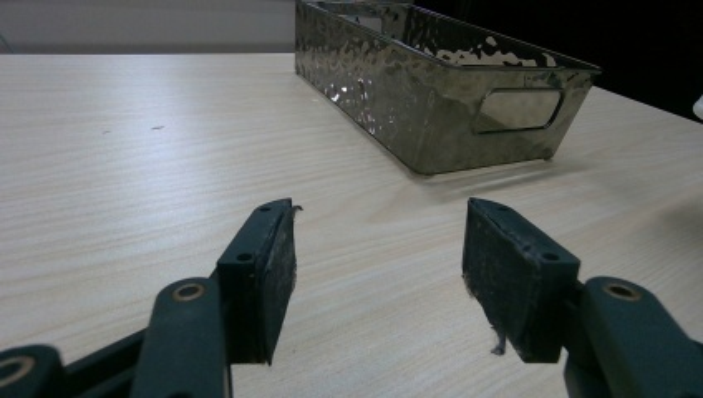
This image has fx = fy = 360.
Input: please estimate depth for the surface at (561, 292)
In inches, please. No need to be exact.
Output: ~3 in.
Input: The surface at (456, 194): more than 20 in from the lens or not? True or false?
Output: False.
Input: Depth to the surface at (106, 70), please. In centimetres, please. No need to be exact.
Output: ~35 cm.
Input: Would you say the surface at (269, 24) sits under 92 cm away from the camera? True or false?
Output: False.
